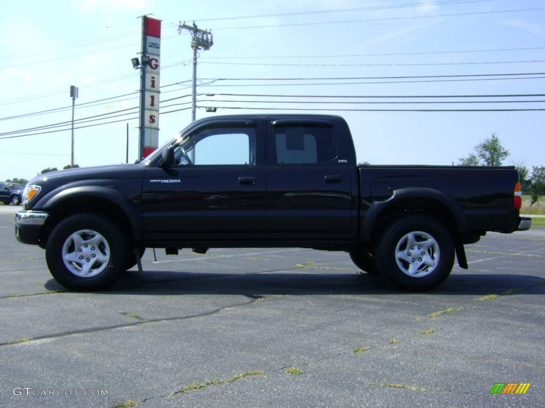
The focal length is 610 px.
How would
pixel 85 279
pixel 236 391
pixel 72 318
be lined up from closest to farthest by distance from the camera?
1. pixel 236 391
2. pixel 72 318
3. pixel 85 279

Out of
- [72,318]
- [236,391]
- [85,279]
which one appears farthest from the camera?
[85,279]

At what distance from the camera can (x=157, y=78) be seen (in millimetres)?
34312

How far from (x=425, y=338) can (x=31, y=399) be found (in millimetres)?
2954

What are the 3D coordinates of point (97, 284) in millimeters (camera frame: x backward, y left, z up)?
(-6883, 1965, -906)

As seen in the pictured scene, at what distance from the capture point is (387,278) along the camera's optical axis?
717 centimetres

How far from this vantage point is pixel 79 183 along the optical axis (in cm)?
698

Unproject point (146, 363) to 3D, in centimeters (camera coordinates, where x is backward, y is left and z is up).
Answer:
(-406, 84, -106)

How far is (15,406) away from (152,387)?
2.44 feet

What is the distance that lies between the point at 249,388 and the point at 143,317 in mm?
2169

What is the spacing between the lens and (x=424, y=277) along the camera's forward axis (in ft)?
23.5

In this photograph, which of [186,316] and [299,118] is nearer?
[186,316]

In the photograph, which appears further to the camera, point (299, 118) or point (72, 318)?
point (299, 118)

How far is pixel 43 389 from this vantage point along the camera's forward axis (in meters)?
3.55

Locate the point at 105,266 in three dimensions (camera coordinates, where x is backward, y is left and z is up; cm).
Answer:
(-693, 189, -71)

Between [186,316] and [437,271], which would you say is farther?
[437,271]

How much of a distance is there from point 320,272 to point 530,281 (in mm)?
2839

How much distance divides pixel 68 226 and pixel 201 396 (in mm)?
4055

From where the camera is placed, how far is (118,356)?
422 cm

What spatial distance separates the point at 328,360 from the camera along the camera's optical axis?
4191 millimetres

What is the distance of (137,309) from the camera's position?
588 cm

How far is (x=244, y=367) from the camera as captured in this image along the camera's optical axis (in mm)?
4008

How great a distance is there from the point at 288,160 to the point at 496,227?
2.61 meters
